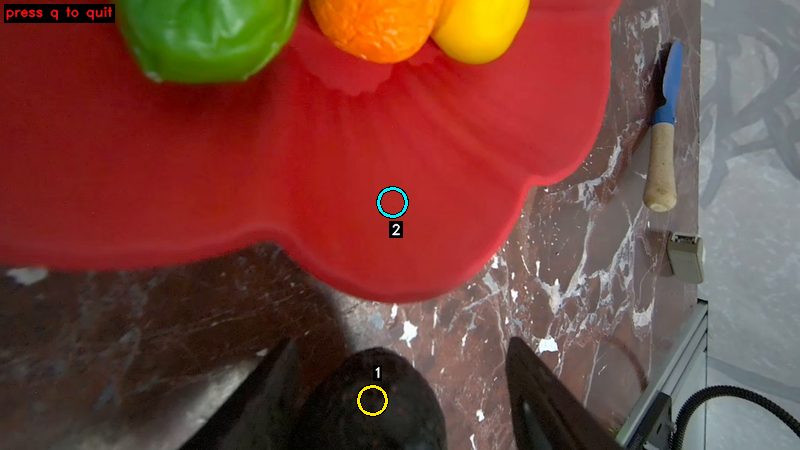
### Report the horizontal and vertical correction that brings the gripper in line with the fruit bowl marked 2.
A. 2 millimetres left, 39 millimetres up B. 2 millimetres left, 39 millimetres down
A

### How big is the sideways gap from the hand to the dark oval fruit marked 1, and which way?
7 millimetres left

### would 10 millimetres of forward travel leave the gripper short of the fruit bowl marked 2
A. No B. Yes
B

